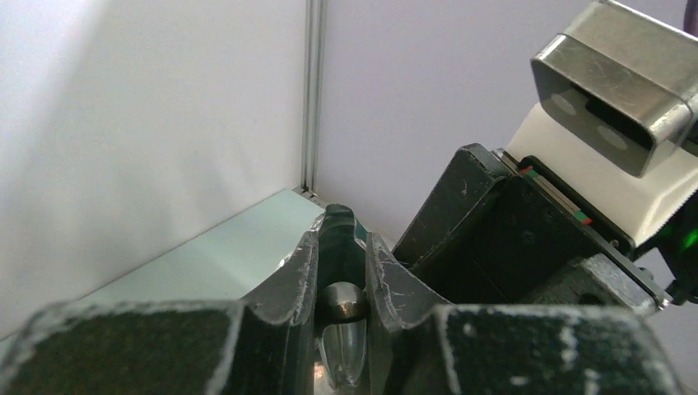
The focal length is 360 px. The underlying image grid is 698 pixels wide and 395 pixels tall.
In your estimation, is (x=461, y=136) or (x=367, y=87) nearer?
(x=461, y=136)

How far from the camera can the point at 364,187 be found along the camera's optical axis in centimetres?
87.3

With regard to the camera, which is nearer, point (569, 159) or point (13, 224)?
point (569, 159)

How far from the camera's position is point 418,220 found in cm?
15.8

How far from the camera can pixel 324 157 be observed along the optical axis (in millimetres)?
918

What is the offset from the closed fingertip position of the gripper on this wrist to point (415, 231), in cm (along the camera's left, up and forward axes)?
(-3.0, 0.4, 0.9)

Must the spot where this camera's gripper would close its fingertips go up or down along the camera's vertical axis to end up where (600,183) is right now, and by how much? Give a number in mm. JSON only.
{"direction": "up", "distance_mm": 25}

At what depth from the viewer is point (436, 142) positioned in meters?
0.702

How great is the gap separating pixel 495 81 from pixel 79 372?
0.652m

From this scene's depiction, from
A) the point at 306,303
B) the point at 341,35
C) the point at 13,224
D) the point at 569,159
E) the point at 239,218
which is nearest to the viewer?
the point at 306,303

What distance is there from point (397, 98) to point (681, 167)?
0.636 metres

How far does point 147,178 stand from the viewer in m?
0.613

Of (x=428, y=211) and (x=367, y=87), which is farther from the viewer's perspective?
(x=367, y=87)

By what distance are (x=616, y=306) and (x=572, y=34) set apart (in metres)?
0.082

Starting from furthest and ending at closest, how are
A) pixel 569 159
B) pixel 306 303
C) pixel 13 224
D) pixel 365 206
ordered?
1. pixel 365 206
2. pixel 13 224
3. pixel 569 159
4. pixel 306 303

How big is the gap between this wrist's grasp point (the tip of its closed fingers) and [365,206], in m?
0.750

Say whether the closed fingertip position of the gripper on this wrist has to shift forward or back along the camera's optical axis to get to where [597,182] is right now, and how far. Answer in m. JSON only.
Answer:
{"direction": "back", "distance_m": 0.019}

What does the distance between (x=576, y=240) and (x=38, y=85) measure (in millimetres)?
595

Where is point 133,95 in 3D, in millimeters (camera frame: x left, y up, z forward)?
(334, 158, 538)

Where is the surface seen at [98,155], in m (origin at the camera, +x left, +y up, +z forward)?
(0.385, 0.065, 0.533)

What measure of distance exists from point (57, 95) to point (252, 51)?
0.323m

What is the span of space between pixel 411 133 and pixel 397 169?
92 mm

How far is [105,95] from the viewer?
507mm

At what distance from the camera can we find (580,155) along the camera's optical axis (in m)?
0.132

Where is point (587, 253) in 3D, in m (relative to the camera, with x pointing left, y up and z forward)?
(-0.082, -0.019, 0.122)

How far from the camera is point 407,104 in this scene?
2.319 ft

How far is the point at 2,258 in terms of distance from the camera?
1.621ft
